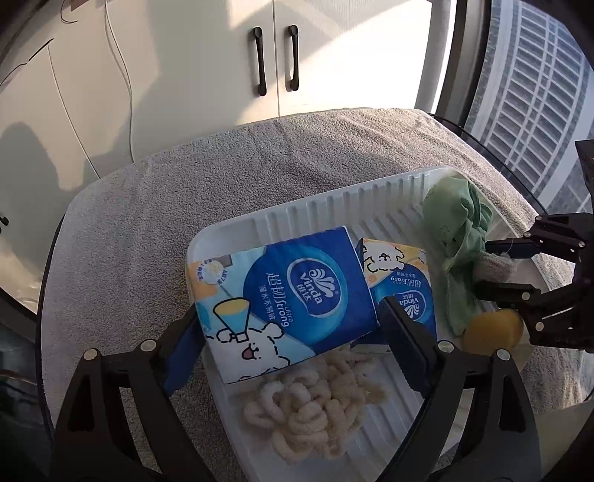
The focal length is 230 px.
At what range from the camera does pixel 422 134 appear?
0.300 meters

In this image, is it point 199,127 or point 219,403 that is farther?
point 199,127

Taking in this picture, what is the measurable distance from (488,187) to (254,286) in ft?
1.074

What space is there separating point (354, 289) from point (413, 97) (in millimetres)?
598

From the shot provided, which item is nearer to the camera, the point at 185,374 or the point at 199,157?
the point at 185,374

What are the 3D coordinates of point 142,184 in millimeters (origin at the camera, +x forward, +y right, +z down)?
(236, -192, -65)

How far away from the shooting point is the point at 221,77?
0.297m

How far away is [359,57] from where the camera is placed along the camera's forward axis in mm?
340

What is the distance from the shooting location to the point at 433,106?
47.7 cm

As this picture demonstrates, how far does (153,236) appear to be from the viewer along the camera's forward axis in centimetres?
18.7

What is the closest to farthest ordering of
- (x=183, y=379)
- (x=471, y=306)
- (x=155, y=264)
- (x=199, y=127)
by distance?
1. (x=183, y=379)
2. (x=471, y=306)
3. (x=155, y=264)
4. (x=199, y=127)

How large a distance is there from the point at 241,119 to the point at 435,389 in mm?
441

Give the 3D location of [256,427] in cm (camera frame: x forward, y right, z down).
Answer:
(7.7, -1.8, 8.8)

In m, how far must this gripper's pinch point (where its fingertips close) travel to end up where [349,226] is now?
0.085

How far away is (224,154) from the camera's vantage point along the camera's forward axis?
0.264 meters

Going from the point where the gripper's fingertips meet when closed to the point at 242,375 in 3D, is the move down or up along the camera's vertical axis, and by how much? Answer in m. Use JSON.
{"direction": "down", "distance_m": 0.020}

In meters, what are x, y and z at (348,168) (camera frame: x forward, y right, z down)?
(0.239, 0.059, -0.075)

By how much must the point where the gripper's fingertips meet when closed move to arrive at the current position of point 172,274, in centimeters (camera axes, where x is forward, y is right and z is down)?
(3.2, -9.8, -0.5)

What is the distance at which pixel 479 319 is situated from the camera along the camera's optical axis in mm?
111

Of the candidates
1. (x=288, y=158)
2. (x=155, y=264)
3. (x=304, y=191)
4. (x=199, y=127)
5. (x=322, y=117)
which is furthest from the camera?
(x=199, y=127)

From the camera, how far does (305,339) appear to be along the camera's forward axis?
8.5 cm

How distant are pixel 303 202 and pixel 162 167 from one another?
0.211 meters

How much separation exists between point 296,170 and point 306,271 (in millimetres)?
165

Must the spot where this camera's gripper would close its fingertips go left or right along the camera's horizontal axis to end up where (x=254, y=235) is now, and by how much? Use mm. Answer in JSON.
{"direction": "left", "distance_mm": 29}

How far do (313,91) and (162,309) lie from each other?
1.410 ft

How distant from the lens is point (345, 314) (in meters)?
0.091

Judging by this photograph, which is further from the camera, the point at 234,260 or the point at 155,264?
the point at 155,264
